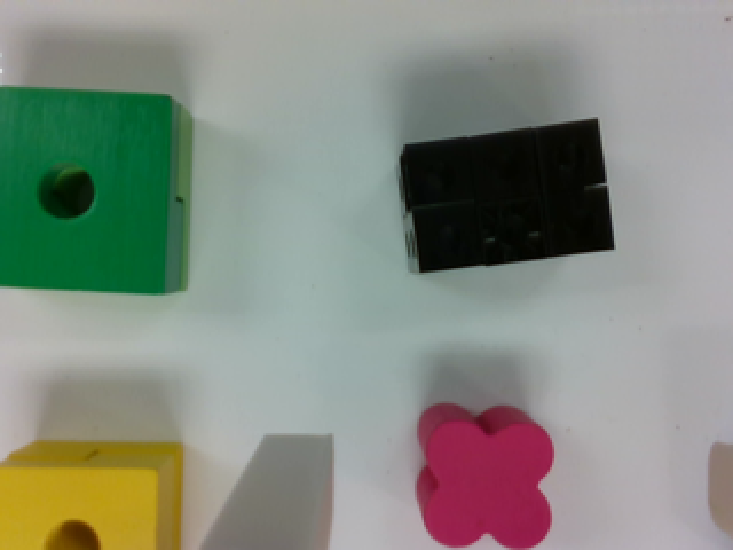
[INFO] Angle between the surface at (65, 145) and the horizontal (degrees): 1°
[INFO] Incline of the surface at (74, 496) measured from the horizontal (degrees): 3°
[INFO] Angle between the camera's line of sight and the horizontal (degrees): 88°
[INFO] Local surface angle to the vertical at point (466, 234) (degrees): 89°
